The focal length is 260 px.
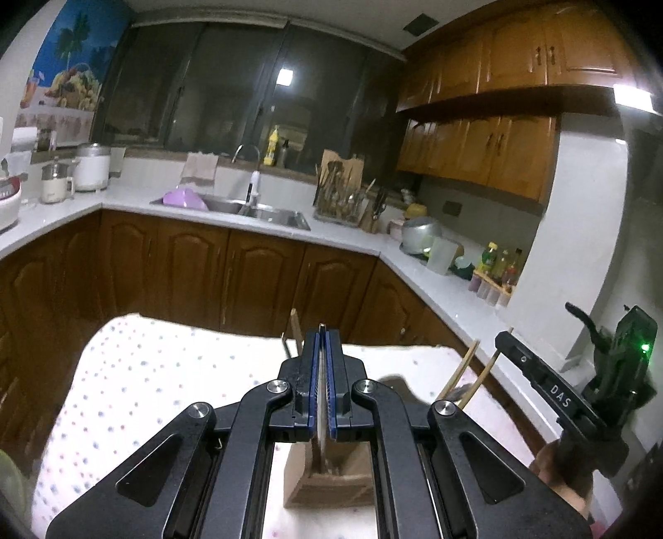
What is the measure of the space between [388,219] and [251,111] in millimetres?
1243

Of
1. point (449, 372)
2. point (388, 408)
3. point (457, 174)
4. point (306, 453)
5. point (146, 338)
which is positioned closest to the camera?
point (388, 408)

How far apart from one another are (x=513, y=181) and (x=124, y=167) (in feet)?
7.269

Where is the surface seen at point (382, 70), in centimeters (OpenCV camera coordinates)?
(49.1, -156.4, 148.1)

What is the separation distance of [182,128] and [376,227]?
152.6cm

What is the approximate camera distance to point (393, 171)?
5.887ft

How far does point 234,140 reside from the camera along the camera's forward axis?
152.9cm

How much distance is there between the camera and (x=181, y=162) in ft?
4.522

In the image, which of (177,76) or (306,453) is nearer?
(306,453)

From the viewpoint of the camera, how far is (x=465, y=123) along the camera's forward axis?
3.339 feet

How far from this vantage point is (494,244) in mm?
1048

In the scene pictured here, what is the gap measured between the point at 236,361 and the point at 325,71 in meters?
1.932

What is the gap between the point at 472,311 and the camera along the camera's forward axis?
0.783m

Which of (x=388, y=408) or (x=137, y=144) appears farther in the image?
(x=137, y=144)

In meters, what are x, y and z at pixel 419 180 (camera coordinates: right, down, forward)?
(0.813, -0.743, 1.863)

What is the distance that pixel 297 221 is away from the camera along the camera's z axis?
4.512 ft

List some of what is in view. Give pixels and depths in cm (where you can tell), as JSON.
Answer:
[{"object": "utensil rack", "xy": [344, 195], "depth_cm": 148.3}, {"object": "white counter", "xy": [340, 241], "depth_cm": 120.9}, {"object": "dotted white cloth", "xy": [158, 373], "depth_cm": 32.3}, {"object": "wooden utensil holder", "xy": [332, 481], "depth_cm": 16.3}, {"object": "sink", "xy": [265, 212], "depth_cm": 143.6}, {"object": "thin flat utensil", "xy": [321, 398]}]

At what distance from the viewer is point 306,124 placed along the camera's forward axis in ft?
5.180
